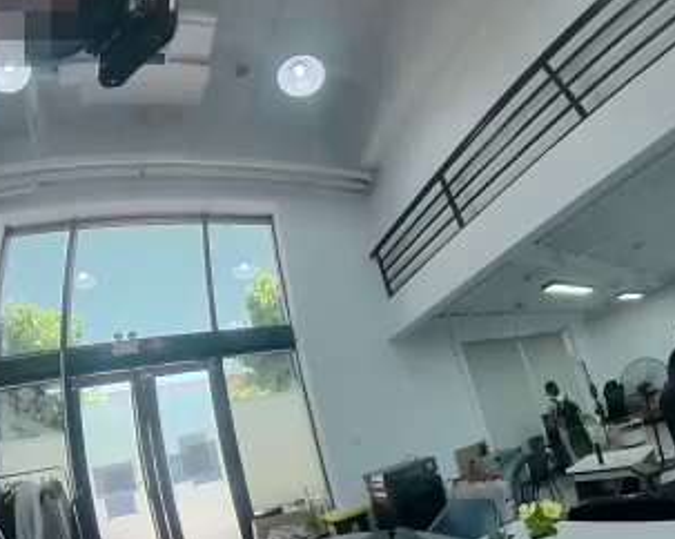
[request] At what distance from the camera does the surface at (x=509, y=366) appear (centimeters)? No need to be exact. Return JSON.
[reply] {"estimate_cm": 465}
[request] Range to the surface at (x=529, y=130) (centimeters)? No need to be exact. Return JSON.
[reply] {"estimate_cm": 264}
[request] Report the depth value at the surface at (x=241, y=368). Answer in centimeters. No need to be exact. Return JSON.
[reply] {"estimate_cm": 362}
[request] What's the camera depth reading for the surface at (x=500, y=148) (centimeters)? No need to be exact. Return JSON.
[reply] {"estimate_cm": 292}
